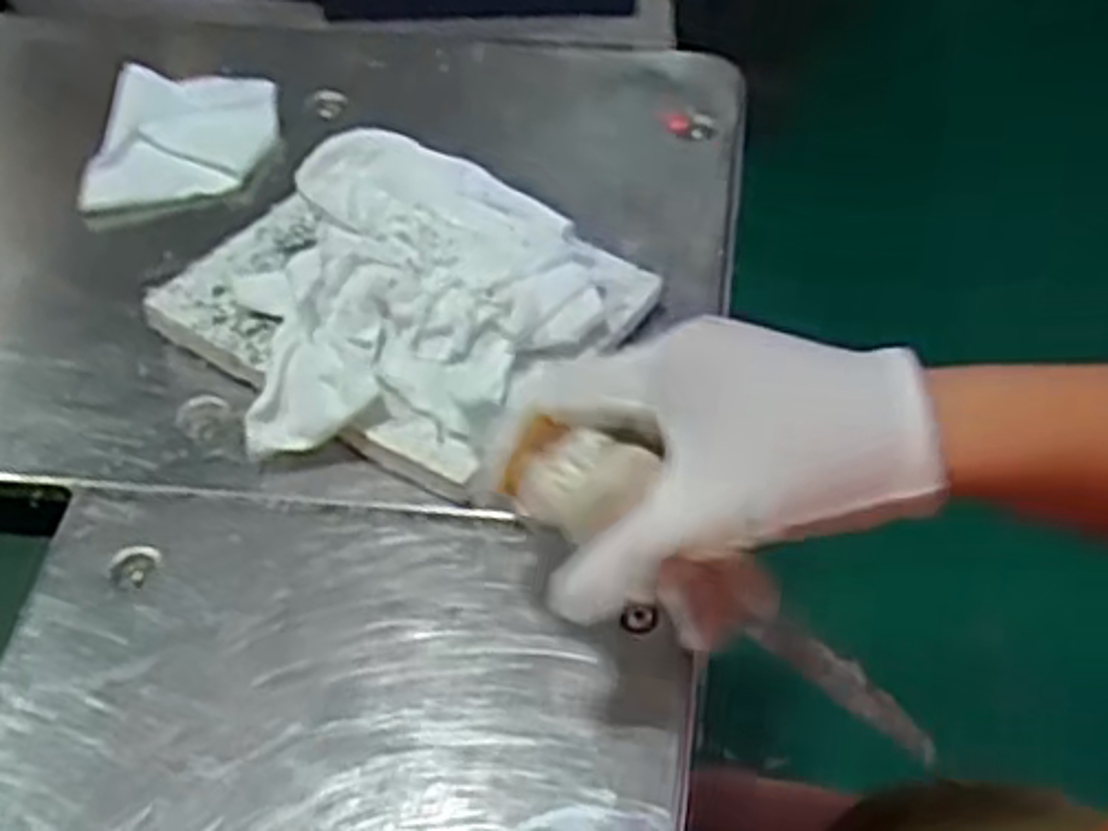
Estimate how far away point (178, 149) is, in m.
0.579
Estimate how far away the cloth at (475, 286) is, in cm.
50.0
